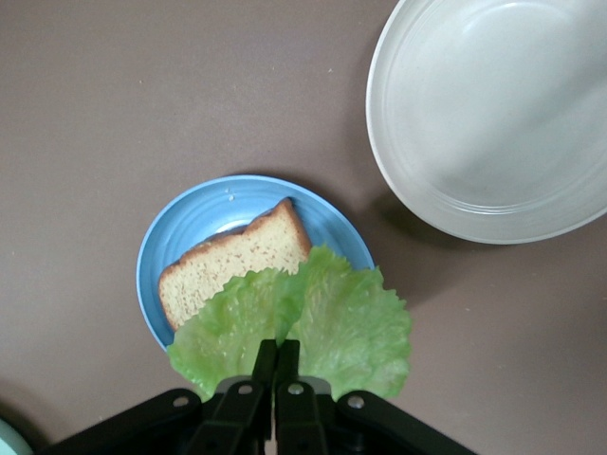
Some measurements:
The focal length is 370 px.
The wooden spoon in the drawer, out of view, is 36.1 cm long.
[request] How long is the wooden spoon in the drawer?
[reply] The wooden spoon is 36.1 cm long.
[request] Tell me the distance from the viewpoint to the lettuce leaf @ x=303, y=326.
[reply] 6.2in
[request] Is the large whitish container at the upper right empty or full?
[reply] Empty
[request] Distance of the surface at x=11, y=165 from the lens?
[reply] 12.4in
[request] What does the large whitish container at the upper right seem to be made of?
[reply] It seems to be made of plastic.
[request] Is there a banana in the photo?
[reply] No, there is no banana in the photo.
